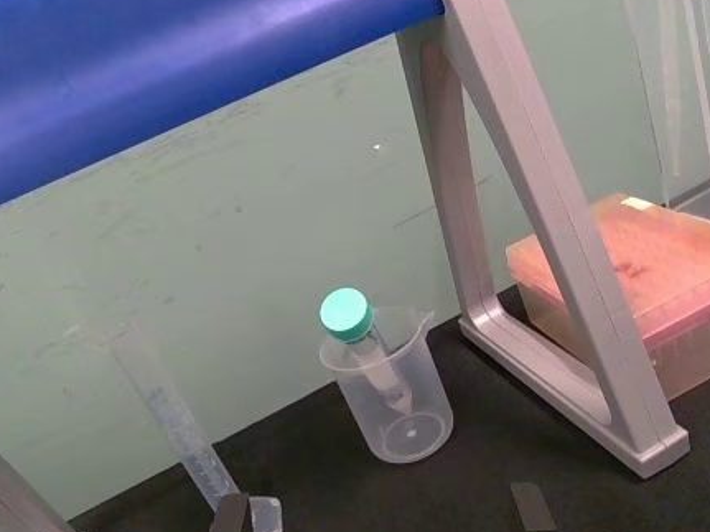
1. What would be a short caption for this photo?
Capped tube in a plastic beaker
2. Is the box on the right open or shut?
The box on the right is shut.
3. The surface at 336,0 is how far from the camera? Answer in cm. Number only.
24.7
4. distance camera the teal-capped tube @ 356,335
Answer in cm. Number only.
30.3
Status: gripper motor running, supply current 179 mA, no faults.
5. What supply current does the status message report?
The reported supply current is 179 mA.
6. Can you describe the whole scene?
A clear plastic beaker holding a tube with a teal cap stands on a black surface in front of a pale green wall. A clear graduated cylinder is to the left, and a pinkish lidded box sits to the right behind a grey angled support. A large, shiny blue object crosses the top left.
7. does the surface at 79,244 sit further than 88 centimetres away from the lens
Write 1 for yes and 0 for no.
0
8. Estimate how far from the lens the pink lidded box @ 648,280 is. Answer in cm. Number only.
29.4
